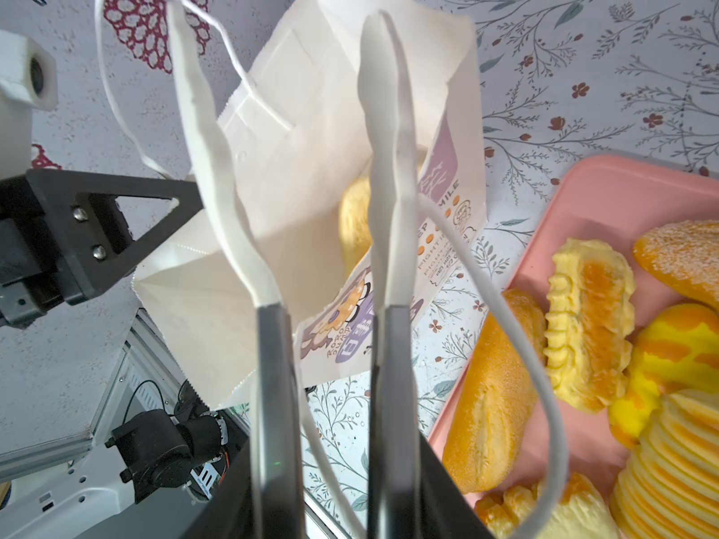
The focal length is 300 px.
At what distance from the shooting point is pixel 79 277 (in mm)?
150

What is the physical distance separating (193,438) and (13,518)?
174 millimetres

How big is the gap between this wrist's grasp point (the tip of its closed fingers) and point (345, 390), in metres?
0.333

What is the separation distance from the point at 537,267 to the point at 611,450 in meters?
0.171

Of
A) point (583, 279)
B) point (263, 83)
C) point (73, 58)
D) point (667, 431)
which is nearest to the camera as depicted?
point (263, 83)

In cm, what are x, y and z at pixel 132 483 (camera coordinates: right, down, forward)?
(-26.1, 23.0, 33.2)

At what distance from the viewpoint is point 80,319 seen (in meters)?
0.525

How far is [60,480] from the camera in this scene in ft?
1.000

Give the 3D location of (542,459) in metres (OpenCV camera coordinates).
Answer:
(0.182, 0.178, 0.321)

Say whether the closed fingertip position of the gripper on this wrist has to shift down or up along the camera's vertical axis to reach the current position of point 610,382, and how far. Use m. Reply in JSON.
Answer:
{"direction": "down", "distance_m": 0.043}

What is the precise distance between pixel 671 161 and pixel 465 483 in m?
0.356

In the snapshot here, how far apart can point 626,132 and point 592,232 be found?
4.13 inches

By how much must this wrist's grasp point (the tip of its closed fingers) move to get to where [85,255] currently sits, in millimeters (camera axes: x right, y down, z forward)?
(-138, -55, 54)

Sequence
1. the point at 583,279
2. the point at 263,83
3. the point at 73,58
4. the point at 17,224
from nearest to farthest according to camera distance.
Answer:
the point at 17,224 → the point at 263,83 → the point at 583,279 → the point at 73,58

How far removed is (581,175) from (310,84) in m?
0.299

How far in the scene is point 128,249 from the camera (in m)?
0.161

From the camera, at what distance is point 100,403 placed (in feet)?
2.021

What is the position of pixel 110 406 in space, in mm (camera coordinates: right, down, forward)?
(-524, 269, 602)

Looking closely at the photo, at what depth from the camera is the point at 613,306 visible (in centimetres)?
28.4

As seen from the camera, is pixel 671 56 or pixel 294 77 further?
pixel 671 56

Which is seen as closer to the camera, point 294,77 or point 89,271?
point 89,271

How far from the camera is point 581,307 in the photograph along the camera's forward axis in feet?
0.927

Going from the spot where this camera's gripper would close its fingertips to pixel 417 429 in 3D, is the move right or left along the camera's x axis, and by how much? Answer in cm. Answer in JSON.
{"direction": "right", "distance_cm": 2.1}

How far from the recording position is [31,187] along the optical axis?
5.49 inches

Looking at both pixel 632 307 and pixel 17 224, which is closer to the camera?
pixel 17 224

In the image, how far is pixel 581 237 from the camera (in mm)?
331

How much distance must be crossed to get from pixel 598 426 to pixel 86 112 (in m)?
0.737
